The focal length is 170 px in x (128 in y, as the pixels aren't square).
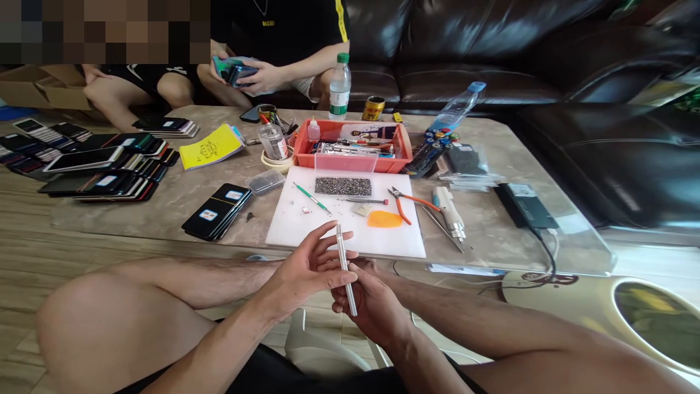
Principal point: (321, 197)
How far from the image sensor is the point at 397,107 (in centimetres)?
92.8

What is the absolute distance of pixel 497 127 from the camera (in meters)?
0.62

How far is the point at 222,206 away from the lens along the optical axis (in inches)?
15.16

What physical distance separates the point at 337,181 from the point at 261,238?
10.04 inches

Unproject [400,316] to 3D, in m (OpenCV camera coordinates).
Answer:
(0.103, 0.205, 0.221)

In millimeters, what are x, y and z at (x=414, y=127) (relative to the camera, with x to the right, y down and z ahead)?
(331, -327, 607)

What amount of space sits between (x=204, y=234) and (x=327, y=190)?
29.6cm

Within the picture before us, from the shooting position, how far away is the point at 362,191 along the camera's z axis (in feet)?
1.38

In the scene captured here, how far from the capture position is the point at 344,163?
438mm

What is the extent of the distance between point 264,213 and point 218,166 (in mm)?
252

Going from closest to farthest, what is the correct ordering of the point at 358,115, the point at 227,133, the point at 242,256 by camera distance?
the point at 227,133 → the point at 358,115 → the point at 242,256

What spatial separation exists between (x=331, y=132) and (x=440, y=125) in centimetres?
32.1

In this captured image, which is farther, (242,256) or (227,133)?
(242,256)

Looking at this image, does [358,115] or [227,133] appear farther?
[358,115]

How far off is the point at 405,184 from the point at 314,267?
349 millimetres

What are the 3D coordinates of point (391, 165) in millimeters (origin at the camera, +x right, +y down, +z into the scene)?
(180, -107, 440)

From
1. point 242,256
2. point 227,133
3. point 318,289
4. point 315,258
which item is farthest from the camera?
point 242,256

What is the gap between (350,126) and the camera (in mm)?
506

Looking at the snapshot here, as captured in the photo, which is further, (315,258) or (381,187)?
(381,187)

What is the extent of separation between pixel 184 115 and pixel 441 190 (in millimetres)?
909

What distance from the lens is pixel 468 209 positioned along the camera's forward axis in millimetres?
432

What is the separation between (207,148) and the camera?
1.736ft

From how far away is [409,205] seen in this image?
407 millimetres
